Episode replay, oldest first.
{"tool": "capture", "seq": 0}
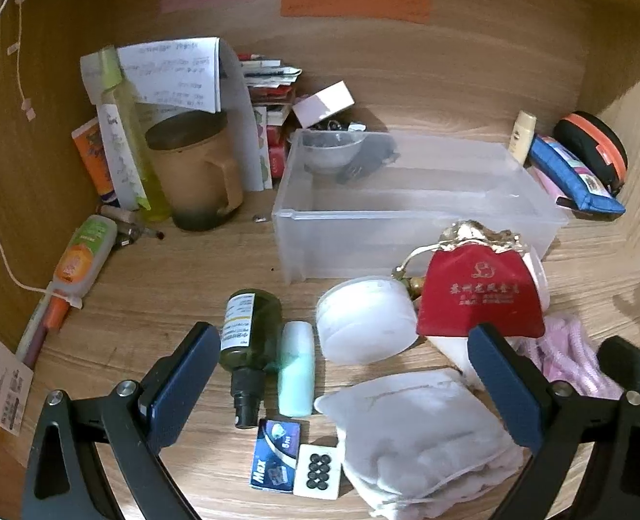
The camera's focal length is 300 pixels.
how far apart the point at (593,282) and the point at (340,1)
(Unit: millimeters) About 472 mm
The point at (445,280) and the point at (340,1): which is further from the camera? The point at (340,1)
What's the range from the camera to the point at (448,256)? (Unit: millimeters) About 190 mm
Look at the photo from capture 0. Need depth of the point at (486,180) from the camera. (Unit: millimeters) About 343 mm
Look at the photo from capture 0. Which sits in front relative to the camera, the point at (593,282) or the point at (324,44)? The point at (593,282)
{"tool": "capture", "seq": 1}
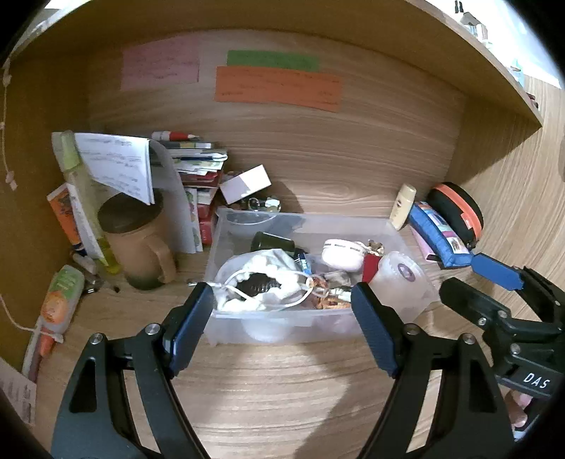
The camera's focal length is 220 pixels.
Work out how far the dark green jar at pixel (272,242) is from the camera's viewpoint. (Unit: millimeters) About 288 mm
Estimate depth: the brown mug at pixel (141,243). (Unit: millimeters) About 201 mm
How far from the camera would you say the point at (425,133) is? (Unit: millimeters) About 352 mm
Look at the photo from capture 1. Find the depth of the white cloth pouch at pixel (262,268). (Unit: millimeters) About 174 mm
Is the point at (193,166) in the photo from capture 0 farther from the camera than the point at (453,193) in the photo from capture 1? No
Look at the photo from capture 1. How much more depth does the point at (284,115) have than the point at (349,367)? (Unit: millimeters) About 124 mm
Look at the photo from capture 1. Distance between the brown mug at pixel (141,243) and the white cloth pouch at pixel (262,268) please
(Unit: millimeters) About 141 mm
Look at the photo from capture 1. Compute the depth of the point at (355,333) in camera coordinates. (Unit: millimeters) About 225 mm
